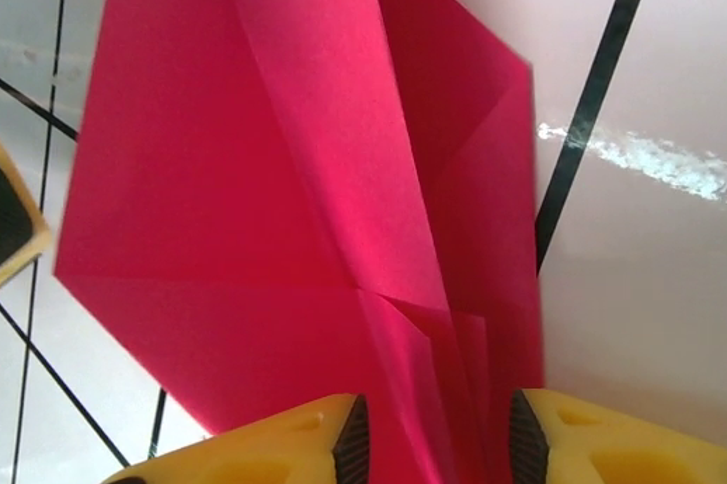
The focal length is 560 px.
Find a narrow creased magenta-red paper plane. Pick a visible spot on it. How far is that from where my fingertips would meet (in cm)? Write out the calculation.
Where the fingertips would meet: at (439, 420), depth ~ 9.3 cm
Narrow creased magenta-red paper plane: at (298, 223), depth ~ 11.7 cm
Forward = object depth - fingertip depth = 11.7 - 9.3 = 2.4 cm
Right of the fingertips ~ -2.9 cm
Down from the fingertips ~ -3.3 cm
Distance = sqrt(forward**2 + right**2 + down**2) = sqrt(2.4**2 + (-2.9)**2 + (-3.3)**2) = 5.0 cm
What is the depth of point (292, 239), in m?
0.116
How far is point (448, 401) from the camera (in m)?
0.097
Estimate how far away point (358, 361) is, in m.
0.108
